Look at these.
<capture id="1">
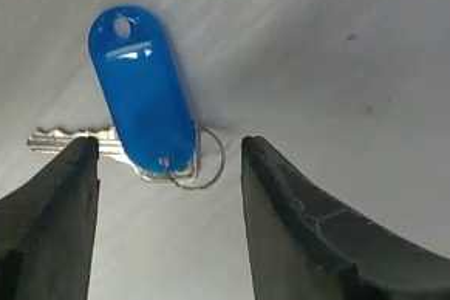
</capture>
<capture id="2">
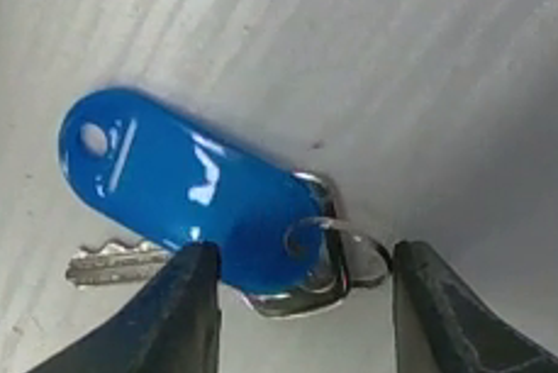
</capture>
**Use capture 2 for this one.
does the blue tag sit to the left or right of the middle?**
left

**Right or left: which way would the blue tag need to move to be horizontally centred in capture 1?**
right

